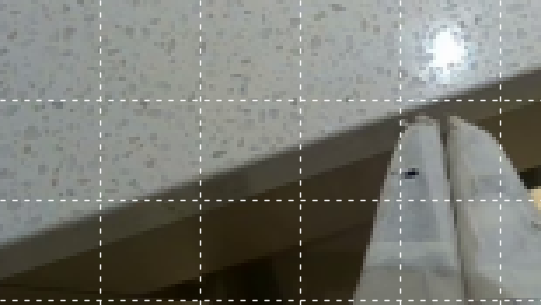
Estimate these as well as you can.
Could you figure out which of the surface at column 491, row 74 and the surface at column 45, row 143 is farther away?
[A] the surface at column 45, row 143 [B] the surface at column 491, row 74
[A]

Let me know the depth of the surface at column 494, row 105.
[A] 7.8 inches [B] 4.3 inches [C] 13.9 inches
[A]

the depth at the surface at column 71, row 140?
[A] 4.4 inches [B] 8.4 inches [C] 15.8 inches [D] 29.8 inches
[B]

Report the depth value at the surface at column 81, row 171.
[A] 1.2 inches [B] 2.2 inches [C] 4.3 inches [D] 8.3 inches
[D]

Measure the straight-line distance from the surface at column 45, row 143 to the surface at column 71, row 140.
0.3 inches

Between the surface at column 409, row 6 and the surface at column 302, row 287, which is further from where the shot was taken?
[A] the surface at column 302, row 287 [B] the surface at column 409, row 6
[A]

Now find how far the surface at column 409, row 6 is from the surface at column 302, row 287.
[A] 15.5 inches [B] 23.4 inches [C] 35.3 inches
[B]

